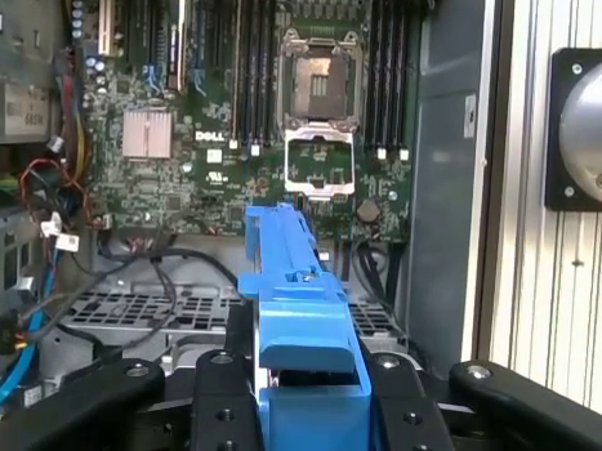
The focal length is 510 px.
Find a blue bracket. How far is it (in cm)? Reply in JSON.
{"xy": [316, 422], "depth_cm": 9.9}
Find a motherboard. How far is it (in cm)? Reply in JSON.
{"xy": [248, 50], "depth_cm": 47.6}
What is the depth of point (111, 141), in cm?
48.6
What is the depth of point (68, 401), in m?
0.10
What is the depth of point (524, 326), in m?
0.52
